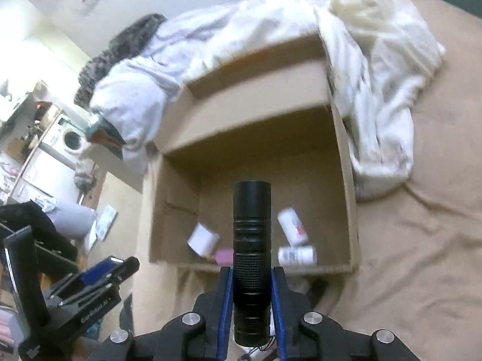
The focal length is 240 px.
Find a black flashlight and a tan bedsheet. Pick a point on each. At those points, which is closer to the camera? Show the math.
Black flashlight: at (251, 256), depth ~ 10.9 cm
Tan bedsheet: at (446, 256), depth ~ 21.5 cm
Comparison: 10.9 < 21.5
Closer: black flashlight
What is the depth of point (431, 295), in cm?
20.9
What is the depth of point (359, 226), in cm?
29.6
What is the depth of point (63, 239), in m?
1.212
